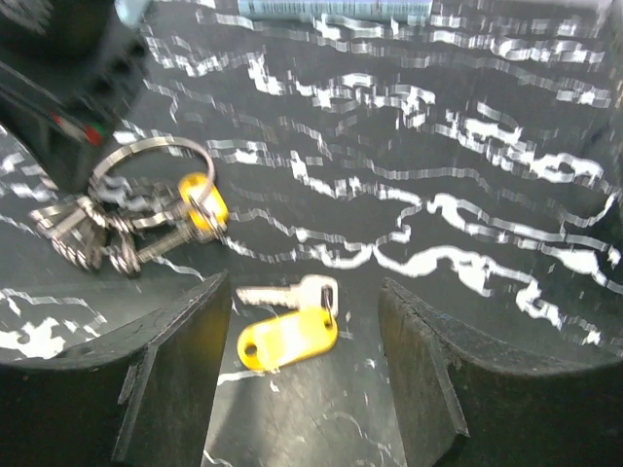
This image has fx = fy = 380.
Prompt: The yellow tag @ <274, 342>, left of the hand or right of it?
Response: left

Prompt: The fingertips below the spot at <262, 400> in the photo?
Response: no

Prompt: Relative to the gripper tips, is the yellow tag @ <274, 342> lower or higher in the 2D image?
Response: lower

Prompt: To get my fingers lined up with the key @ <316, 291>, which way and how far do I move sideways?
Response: 0.008 m right

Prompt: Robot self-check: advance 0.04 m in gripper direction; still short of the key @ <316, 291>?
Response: no

